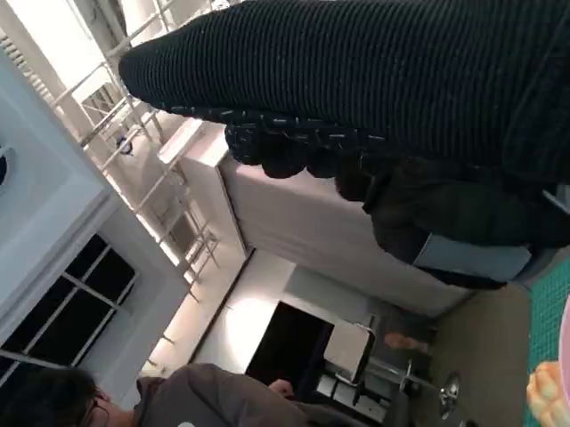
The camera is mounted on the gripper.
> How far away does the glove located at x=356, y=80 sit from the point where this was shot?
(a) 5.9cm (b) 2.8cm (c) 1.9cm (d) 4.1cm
a
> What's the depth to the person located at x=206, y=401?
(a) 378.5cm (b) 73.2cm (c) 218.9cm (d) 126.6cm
b
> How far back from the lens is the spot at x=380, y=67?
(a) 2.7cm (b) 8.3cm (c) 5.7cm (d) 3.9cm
c
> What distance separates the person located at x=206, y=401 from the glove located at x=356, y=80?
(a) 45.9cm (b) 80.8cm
b
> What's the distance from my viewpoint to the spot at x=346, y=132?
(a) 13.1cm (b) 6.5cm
b
